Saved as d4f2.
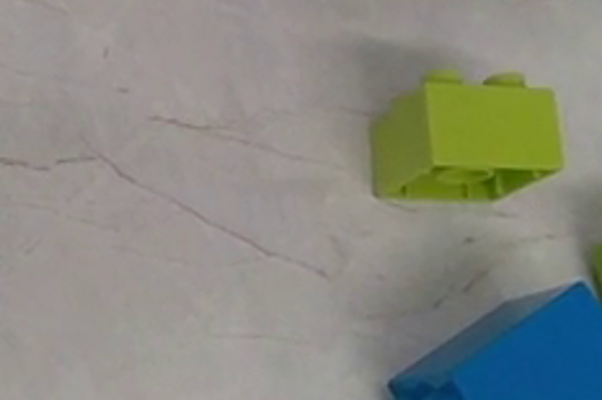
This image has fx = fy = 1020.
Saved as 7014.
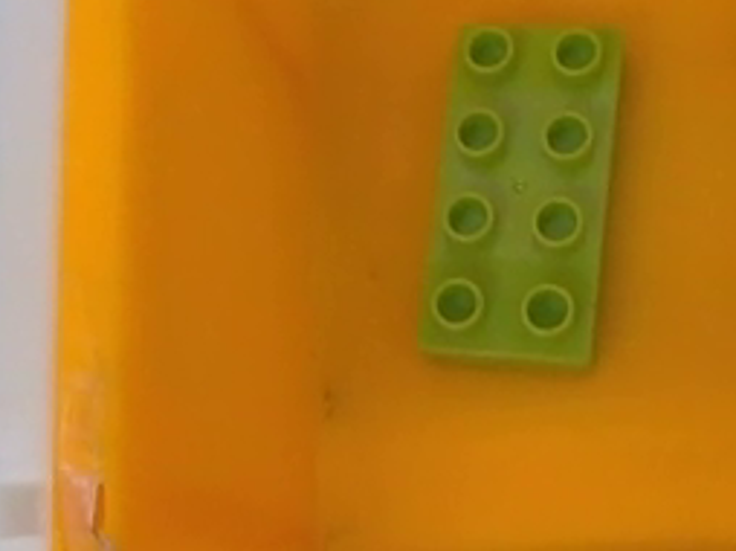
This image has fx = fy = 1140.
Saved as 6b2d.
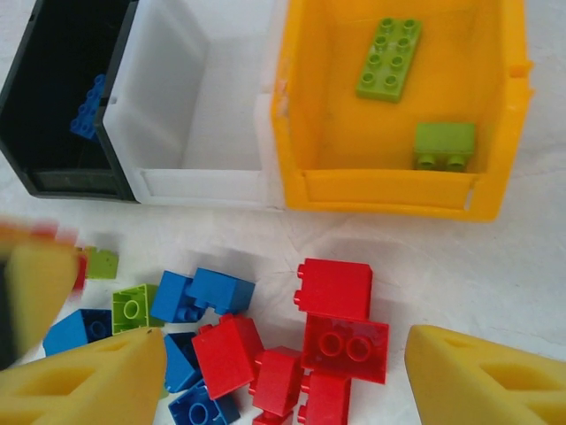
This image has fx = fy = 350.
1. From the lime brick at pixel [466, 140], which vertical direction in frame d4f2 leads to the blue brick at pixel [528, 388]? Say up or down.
Down
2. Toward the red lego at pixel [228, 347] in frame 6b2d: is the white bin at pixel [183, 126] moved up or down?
Down
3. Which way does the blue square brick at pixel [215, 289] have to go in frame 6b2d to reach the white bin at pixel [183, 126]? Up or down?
Up
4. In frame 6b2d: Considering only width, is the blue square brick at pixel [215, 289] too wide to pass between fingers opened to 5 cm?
No
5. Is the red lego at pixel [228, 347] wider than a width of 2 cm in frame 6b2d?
Yes
